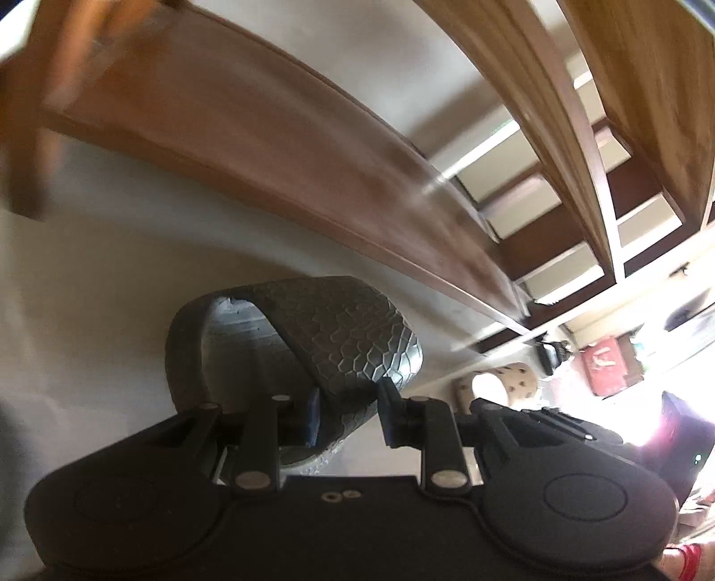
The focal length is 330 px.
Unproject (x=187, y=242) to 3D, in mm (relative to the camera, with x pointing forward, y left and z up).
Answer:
(232, 133, 49)

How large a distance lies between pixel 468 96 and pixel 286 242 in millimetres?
427

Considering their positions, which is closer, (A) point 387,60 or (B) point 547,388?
(A) point 387,60

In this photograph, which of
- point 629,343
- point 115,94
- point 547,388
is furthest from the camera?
point 629,343

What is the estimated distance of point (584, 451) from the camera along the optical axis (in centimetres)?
6.2

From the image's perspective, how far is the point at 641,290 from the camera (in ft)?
4.859

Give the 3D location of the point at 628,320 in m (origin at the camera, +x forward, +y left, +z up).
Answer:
(1.583, -1.704, -0.094)

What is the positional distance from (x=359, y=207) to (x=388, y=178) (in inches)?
3.71

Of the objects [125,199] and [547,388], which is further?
[547,388]

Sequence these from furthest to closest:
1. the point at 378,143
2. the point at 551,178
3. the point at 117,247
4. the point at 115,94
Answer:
the point at 551,178 > the point at 378,143 > the point at 117,247 > the point at 115,94

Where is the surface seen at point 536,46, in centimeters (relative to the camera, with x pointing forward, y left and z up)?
(13.1, -10.6, 15.4)

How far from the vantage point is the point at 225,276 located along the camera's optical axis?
247 mm

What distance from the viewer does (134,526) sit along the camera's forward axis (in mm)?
39

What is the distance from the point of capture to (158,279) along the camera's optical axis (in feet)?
0.667

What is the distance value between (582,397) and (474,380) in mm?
1232

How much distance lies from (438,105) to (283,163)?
0.430m

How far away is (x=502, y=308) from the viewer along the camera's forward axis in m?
0.406

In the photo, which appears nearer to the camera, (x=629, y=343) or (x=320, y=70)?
(x=320, y=70)

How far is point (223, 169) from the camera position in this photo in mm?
154

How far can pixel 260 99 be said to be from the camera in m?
0.212

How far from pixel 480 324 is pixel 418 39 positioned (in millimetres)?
506

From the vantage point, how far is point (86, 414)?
0.131 metres

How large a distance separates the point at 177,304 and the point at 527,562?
0.768 ft
